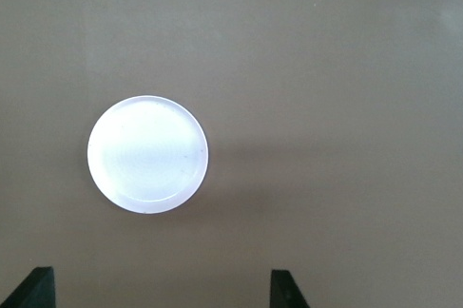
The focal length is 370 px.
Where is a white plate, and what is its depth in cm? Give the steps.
Pixel: (146, 149)
Endpoints: (87, 154), (207, 154)
Span in the image = 207 − 87 = 120 px
Real span ≈ 18.5 cm
Distance = focal length × real span / span in the image = 370 × 18.5 / 120 = 57.0 cm
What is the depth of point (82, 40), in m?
0.552
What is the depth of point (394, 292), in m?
0.631
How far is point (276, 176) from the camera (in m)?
0.593
